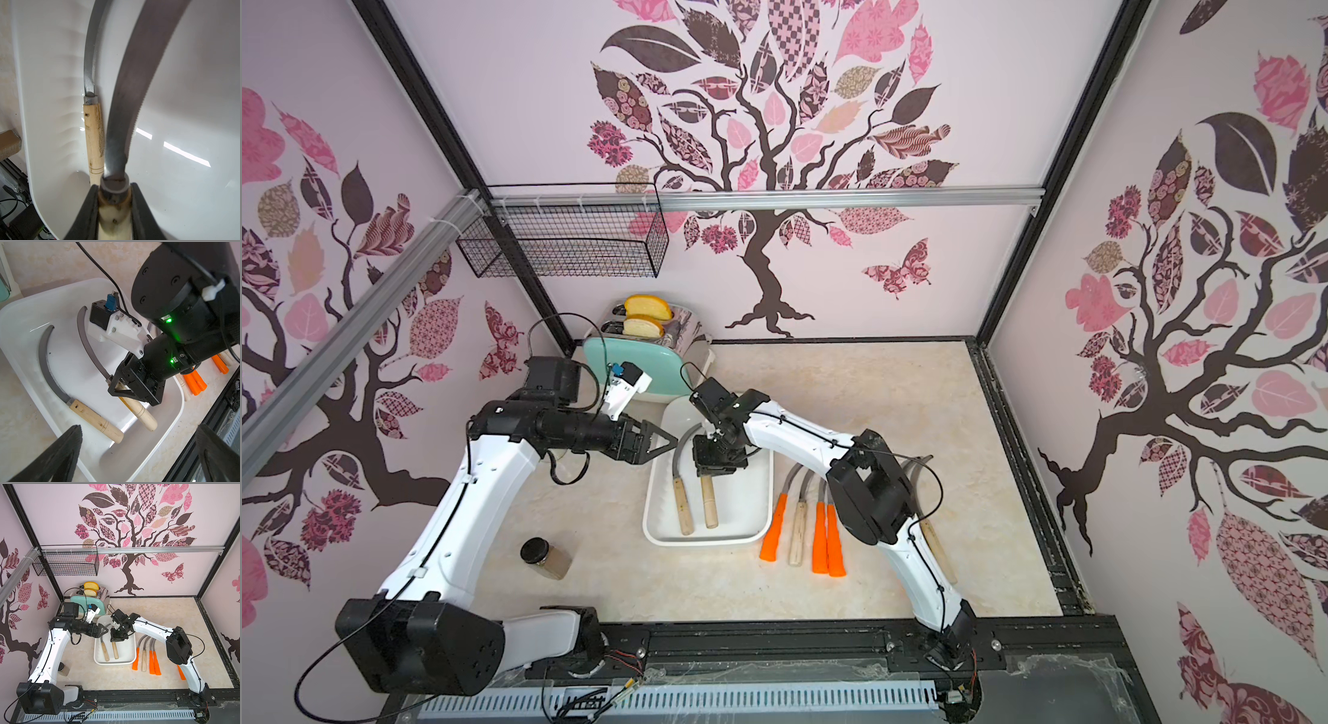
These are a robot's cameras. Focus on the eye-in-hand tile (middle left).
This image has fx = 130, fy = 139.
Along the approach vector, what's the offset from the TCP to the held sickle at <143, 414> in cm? about 12 cm
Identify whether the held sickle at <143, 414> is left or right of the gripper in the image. right
